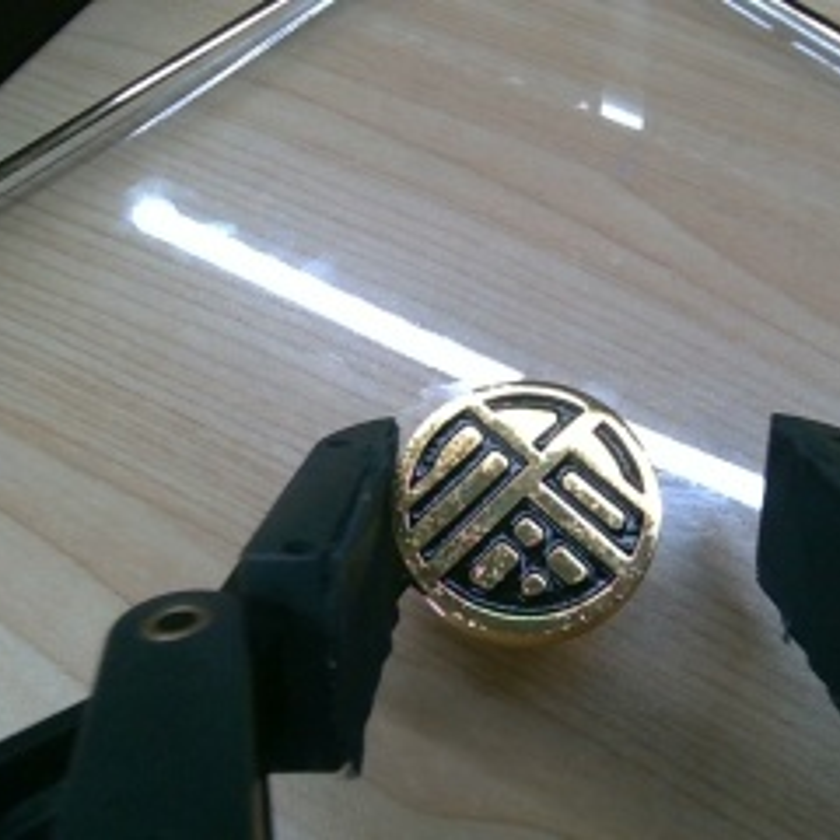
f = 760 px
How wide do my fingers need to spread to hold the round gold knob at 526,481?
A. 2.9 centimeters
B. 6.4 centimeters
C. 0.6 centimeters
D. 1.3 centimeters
A
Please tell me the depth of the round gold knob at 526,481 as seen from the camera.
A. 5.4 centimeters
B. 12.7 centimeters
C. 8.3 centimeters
C
